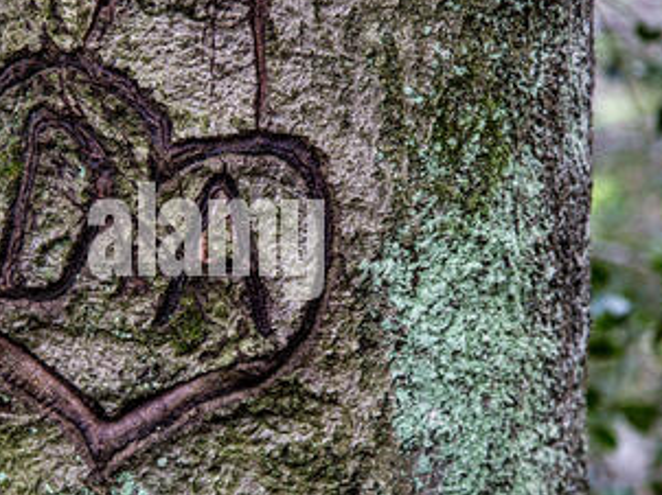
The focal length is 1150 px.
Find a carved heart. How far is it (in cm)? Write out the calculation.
Location: (9, 288)
Opposite edges: (27, 55), (154, 441)
Size in pixels = sqrt((154 - 27)**2 + (441 - 55)**2) = 406 px
Real size ~ 18.5 cm
Depth = focal length * real size / size in pixels = 1150 * 18.5 / 406 = 52.4 cm
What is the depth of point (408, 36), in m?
0.522
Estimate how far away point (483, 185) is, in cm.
53.0
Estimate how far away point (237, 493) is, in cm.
51.7
